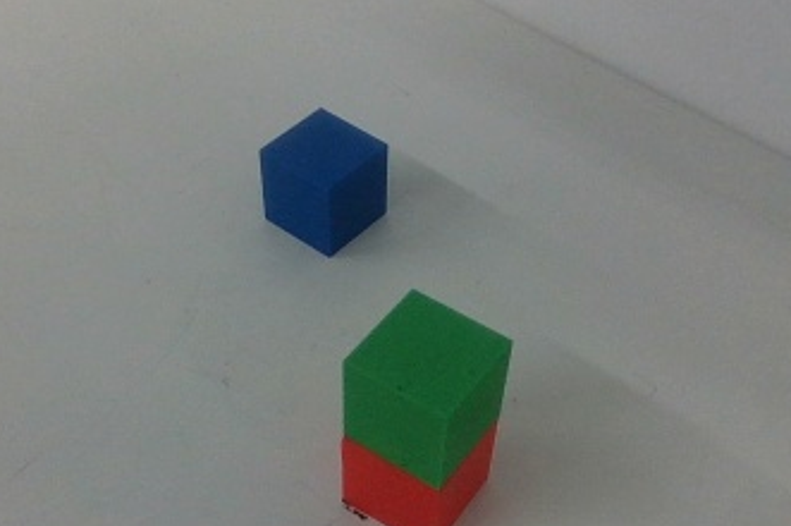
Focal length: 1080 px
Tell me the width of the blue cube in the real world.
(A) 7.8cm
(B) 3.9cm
A
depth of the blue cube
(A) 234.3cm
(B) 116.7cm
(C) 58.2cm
C
